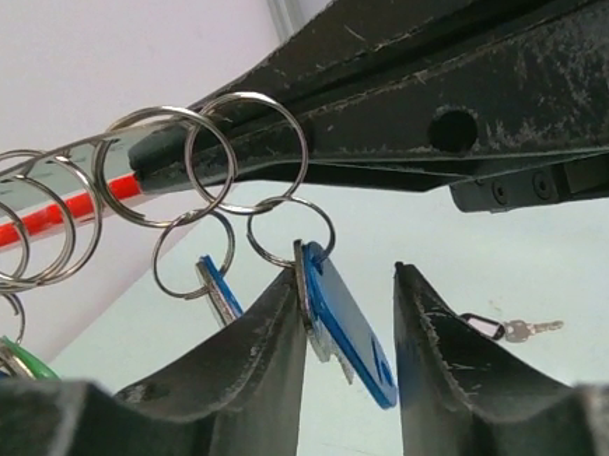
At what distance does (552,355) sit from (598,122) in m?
0.475

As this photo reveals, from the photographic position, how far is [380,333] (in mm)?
582

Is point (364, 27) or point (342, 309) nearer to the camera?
point (364, 27)

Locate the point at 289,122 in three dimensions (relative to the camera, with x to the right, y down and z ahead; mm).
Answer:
(-3, -21, 122)

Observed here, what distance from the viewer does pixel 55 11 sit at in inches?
24.77

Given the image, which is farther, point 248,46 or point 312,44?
point 248,46

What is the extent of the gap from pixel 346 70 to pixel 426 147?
0.022 metres

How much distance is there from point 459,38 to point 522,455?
0.248 ft

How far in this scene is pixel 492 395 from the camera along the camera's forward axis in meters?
0.072

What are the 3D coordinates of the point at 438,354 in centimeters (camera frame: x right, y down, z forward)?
(2.0, 1.9, 8.9)

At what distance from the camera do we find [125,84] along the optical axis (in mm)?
707

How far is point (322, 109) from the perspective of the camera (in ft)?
0.389

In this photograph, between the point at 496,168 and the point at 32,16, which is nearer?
the point at 496,168

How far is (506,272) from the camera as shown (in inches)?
23.57

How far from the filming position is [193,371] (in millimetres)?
86

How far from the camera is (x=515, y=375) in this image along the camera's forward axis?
0.080m
